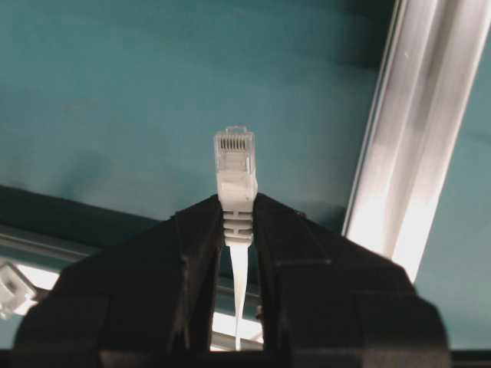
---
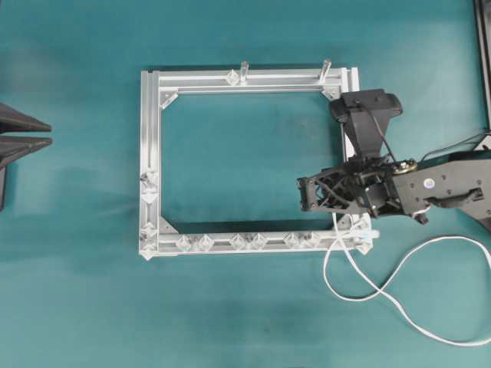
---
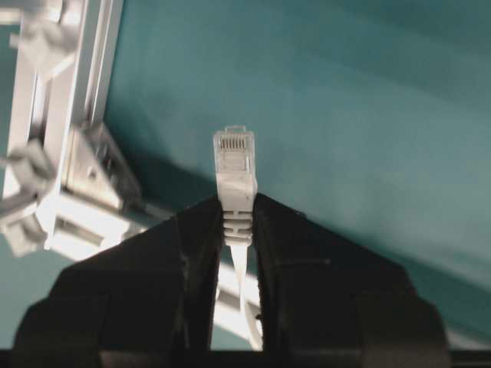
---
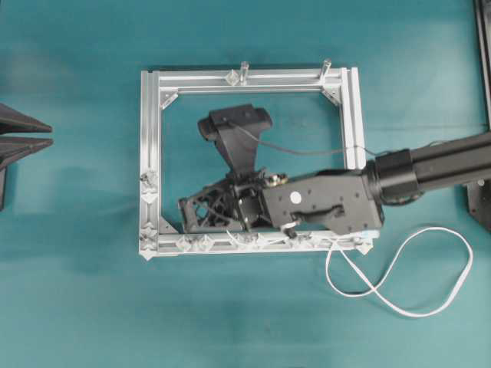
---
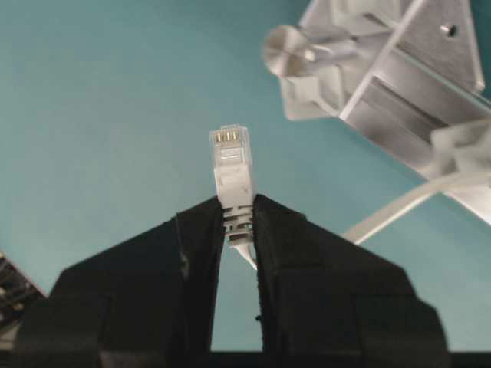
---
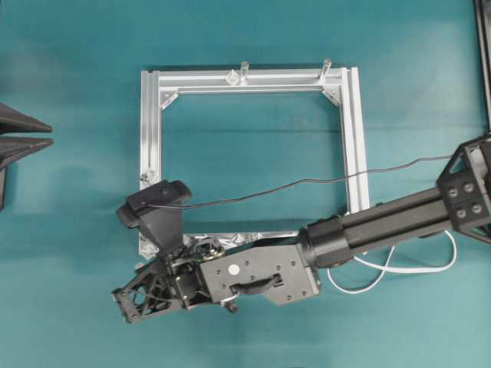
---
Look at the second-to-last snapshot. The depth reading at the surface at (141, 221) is 0.262 m.
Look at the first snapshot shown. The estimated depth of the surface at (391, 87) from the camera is 0.180 m.
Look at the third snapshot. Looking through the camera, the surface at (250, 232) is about 0.155 m away.
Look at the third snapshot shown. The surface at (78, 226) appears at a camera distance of 0.235 m.
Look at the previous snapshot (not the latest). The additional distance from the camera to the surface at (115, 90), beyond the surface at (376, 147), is 0.051 m.
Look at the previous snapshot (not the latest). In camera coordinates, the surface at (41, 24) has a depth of 0.258 m.
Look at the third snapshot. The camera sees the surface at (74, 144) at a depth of 0.222 m.
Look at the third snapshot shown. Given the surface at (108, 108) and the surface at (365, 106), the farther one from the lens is the surface at (108, 108).
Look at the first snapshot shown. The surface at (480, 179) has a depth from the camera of 0.211 m.
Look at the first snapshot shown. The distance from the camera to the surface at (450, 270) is 0.225 m.
